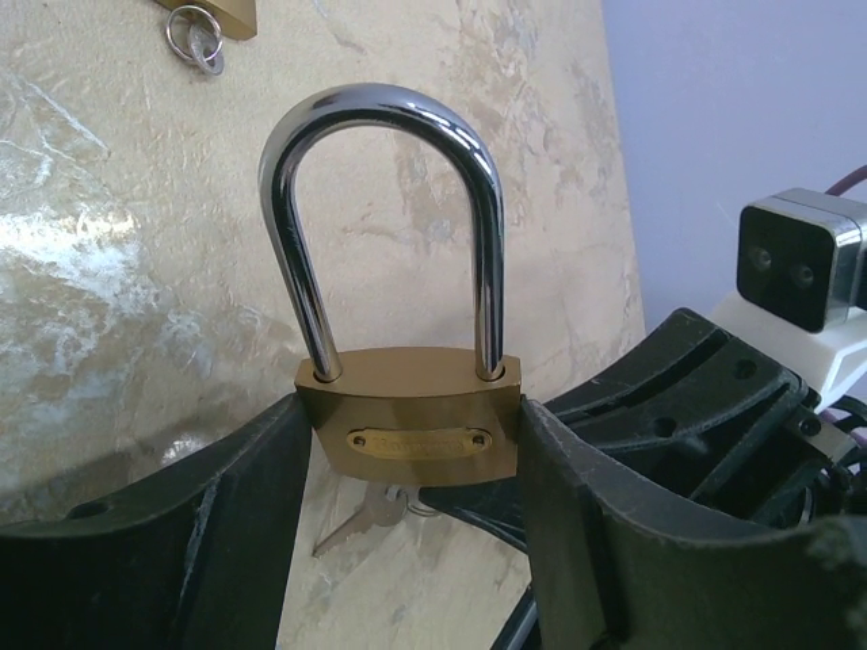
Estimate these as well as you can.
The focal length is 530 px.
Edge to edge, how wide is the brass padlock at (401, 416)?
Maybe 45 mm.

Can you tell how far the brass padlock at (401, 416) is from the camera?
The brass padlock at (401, 416) sits about 130 mm away.

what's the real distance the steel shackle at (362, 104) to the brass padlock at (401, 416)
The distance is about 71 mm.

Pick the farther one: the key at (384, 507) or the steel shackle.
That's the key.

